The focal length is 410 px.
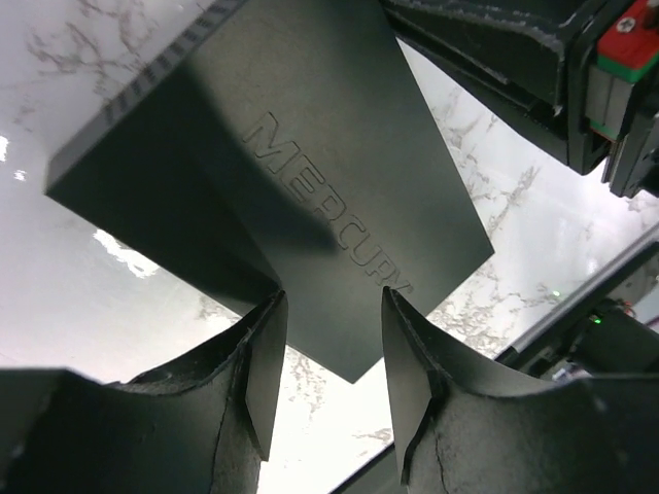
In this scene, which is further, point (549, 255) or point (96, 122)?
point (549, 255)

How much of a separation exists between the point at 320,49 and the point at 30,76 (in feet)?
0.251

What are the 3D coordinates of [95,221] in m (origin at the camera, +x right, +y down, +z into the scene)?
(-0.063, -0.007, 0.105)

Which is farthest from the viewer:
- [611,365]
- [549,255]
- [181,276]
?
[611,365]

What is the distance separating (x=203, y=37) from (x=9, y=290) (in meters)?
0.103

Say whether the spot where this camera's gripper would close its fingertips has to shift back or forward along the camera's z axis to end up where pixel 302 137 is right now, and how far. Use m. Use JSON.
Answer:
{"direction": "back", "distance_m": 0.027}

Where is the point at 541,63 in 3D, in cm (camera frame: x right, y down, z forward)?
(3.9, -3.5, 7.6)

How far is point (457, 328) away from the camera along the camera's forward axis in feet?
0.913

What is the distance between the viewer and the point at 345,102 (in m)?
0.123

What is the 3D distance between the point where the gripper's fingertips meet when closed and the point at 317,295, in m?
0.012

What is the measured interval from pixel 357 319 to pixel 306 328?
25 mm

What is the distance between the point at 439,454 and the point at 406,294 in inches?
4.80

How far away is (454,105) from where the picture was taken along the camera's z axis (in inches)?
6.93

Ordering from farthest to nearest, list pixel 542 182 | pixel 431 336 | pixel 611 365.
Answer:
pixel 611 365
pixel 542 182
pixel 431 336

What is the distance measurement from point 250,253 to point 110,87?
63 millimetres

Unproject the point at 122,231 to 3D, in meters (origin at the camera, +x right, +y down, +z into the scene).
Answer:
(-0.059, -0.005, 0.110)

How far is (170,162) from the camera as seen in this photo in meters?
0.107

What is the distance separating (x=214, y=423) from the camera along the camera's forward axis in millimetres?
65

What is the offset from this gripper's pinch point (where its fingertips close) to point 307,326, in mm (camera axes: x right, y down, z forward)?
(-10, 14, 18)

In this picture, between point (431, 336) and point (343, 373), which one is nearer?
point (431, 336)

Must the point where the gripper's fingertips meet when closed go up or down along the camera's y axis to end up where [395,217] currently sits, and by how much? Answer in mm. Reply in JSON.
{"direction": "up", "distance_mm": 31}

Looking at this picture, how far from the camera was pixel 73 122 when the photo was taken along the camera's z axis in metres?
0.114

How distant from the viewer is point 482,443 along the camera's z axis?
0.173 ft

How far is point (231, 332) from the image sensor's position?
0.101 metres

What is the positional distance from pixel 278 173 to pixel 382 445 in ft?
0.878

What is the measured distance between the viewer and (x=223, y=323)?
0.583ft

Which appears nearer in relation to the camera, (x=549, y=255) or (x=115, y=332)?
(x=115, y=332)
